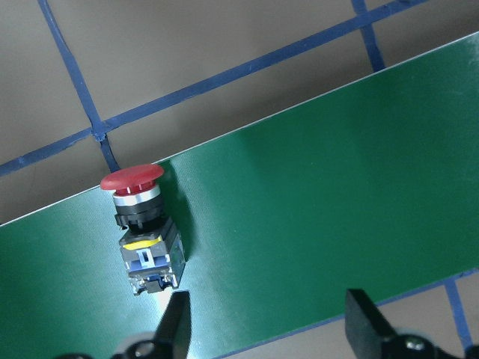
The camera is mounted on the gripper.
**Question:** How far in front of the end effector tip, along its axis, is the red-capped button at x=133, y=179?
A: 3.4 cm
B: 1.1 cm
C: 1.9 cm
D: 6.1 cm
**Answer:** D

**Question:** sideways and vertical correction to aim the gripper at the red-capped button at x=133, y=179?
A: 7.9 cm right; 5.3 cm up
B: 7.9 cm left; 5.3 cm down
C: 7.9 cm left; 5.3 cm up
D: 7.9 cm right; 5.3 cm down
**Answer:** C

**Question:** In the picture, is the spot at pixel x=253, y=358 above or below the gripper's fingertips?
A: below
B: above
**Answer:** A

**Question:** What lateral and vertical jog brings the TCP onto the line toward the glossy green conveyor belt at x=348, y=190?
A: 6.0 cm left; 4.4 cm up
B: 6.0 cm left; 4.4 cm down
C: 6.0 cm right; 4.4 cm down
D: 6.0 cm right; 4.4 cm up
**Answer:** D

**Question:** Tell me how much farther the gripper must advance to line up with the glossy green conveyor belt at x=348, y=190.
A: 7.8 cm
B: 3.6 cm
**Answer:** A

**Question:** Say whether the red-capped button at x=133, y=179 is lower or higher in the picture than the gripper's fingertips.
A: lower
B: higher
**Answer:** B

